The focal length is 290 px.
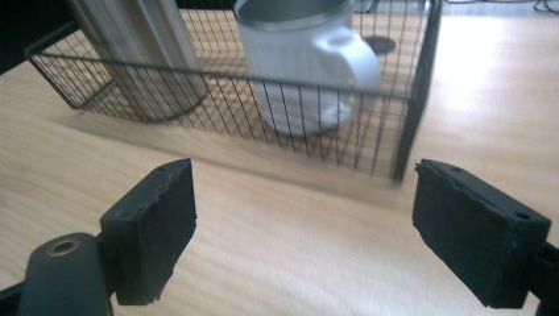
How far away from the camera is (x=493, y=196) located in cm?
6.8

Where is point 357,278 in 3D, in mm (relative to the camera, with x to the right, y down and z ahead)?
(48, 72, 172)

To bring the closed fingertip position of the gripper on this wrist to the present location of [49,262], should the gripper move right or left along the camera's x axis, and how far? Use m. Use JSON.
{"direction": "left", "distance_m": 0.054}

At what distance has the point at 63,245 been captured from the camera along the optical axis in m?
0.061

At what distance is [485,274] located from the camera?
66 millimetres

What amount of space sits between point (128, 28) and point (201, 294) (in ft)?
0.722

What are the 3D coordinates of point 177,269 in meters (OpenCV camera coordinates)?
(-0.069, 0.075, 0.194)

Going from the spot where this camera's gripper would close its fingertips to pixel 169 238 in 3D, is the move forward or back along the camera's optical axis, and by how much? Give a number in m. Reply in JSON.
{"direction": "back", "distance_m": 0.035}

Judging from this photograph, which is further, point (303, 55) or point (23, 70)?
point (23, 70)

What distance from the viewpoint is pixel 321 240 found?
0.191 meters

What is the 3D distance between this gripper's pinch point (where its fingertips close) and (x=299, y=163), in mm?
125

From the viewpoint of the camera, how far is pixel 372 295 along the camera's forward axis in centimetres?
16.5

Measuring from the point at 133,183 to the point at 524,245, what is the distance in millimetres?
265

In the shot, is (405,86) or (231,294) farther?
(405,86)

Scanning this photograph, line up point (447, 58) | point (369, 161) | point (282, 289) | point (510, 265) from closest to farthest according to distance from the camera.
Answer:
point (510, 265)
point (282, 289)
point (369, 161)
point (447, 58)

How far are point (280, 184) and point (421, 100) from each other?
0.117 m

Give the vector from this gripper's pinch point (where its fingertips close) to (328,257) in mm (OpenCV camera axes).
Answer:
(23, 55, 71)

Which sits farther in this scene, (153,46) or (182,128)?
(182,128)

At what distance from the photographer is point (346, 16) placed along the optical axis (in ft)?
0.637

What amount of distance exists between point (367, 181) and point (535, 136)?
134mm

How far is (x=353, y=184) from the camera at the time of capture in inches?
8.48

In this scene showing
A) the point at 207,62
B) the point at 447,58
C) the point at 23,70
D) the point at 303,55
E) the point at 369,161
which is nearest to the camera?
the point at 303,55

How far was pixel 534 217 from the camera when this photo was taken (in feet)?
0.196

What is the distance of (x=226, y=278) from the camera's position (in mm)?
185

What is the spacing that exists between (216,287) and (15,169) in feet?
0.894

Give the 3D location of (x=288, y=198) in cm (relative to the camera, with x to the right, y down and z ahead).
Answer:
(0.7, 3.0, 21.7)
